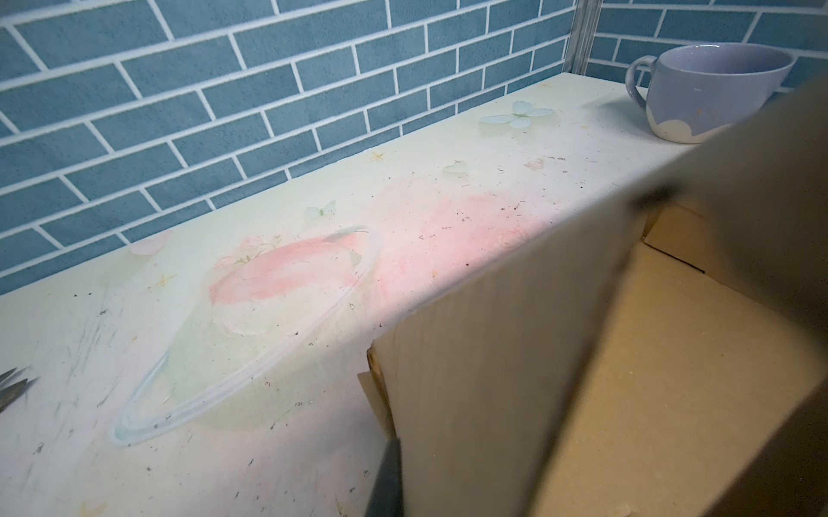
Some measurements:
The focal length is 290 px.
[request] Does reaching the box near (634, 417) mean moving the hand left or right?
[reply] Right
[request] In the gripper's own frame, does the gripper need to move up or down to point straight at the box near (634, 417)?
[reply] Down
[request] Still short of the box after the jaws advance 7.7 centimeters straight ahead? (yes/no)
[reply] No
